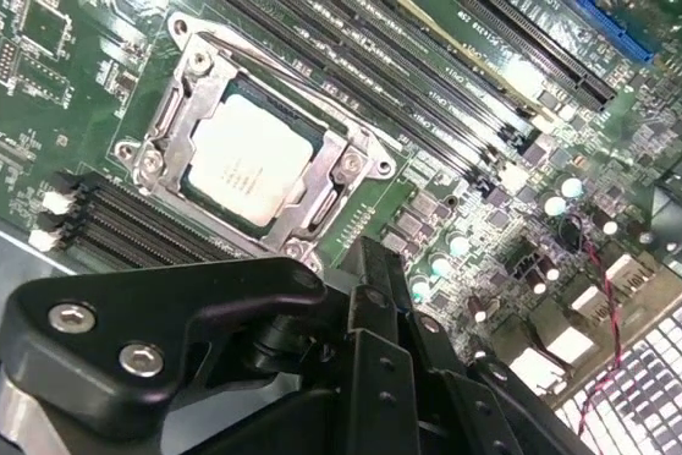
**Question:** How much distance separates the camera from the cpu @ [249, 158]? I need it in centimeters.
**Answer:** approx. 19.7 centimeters

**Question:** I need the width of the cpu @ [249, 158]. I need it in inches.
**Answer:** approx. 1.8 inches

